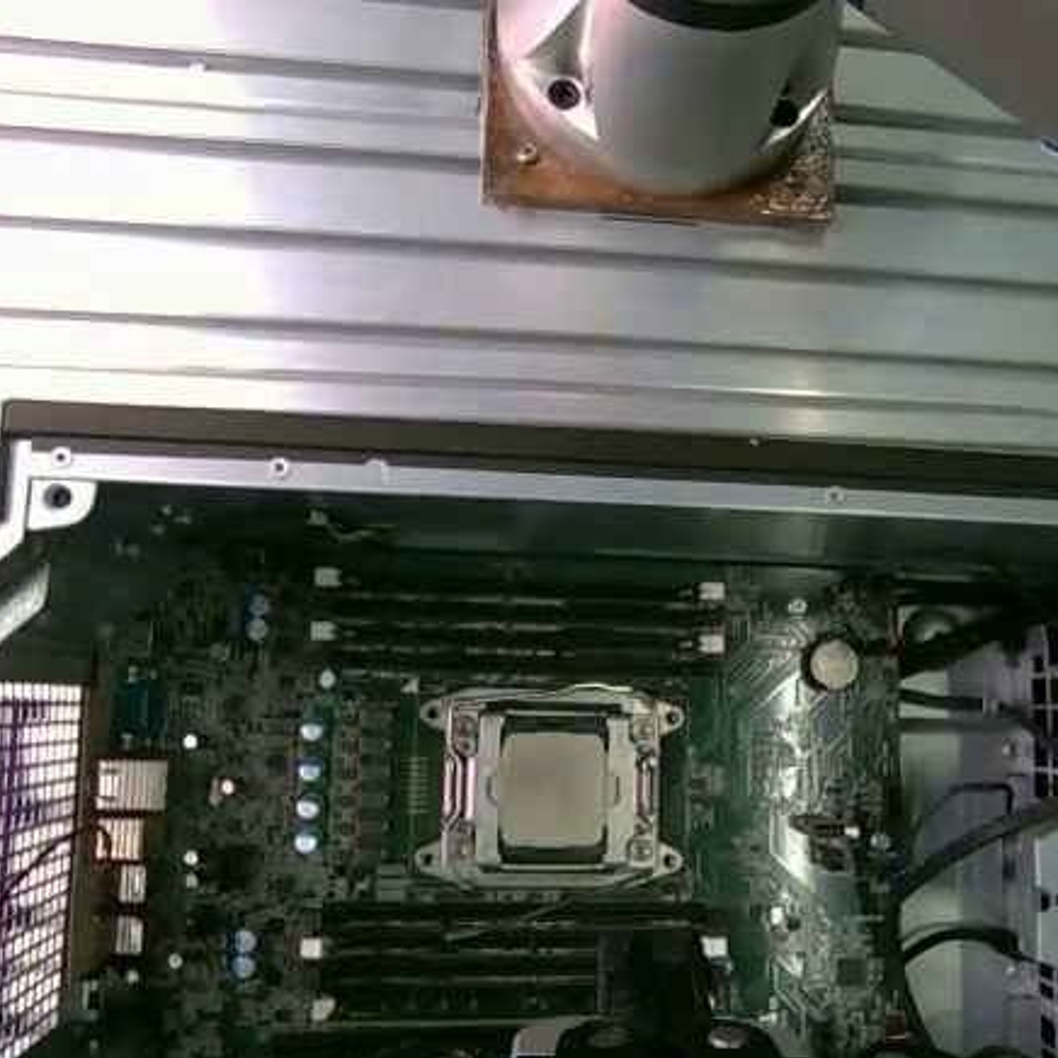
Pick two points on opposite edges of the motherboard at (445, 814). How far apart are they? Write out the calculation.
Actual size ≈ 29.1 cm
Edges: (136, 838), (895, 781)
Size in pixels = √((895 − 136)² + (838 − 781)²) = 761 px
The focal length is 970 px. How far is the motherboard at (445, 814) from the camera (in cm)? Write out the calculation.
Distance from the camera = focal length × actual size ÷ size in pixels = 970 × 29.1 ÷ 761 = 37.1 cm
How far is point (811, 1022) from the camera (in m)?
0.381
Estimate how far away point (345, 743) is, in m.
0.371
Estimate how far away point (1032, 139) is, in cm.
46.3
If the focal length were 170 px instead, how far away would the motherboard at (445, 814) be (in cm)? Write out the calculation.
Distance from the camera = focal length × actual size ÷ size in pixels = 170 × 29.1 ÷ 761 = 6.5 cm
